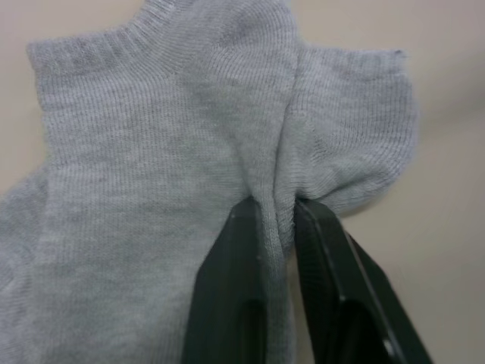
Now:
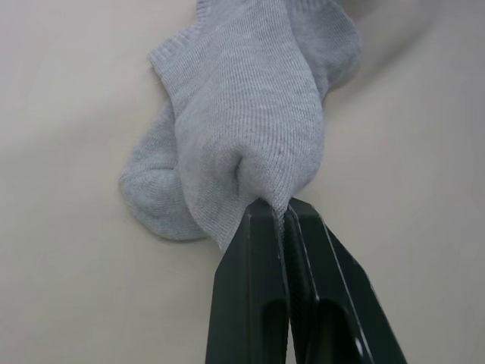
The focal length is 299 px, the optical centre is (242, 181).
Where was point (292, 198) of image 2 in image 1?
on the gripper
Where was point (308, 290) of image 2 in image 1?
on the gripper
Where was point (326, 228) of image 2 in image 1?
on the gripper
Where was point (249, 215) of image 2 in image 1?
on the gripper
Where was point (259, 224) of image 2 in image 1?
on the gripper
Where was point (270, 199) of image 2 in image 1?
moved
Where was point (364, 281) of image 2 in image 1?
on the gripper
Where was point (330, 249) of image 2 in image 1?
on the gripper
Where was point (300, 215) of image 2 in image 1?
on the gripper
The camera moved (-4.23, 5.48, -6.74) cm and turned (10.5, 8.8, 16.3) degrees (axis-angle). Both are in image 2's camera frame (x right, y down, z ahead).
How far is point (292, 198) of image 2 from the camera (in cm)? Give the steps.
Same point in image 1: it moves with the camera, so can't triangulate
Depth by eye ≈ 8.6 cm
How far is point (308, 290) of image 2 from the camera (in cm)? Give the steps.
Same point in image 1: it moves with the camera, so can't triangulate
Depth by eye ≈ 5.9 cm
